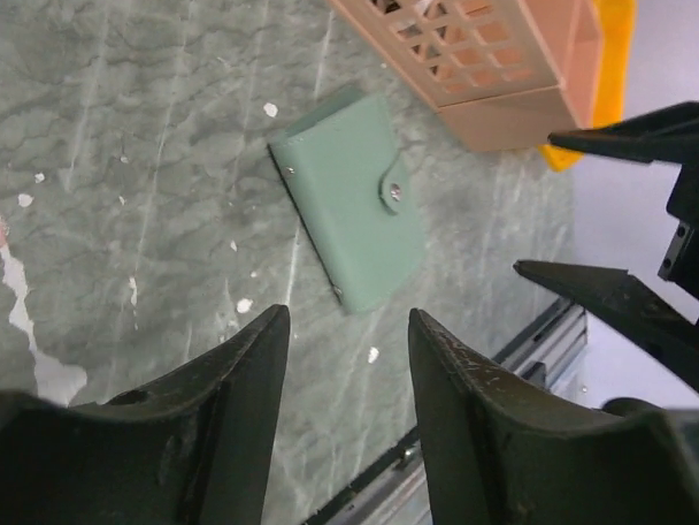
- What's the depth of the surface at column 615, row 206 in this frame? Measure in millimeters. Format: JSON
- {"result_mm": 589}
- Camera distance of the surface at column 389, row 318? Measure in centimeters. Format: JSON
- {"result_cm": 29.9}
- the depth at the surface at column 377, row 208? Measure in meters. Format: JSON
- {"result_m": 0.249}
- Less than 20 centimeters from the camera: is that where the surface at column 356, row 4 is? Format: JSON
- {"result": false}
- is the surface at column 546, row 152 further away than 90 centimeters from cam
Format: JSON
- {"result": false}
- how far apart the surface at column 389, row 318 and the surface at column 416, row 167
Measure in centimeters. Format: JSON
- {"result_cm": 10.5}
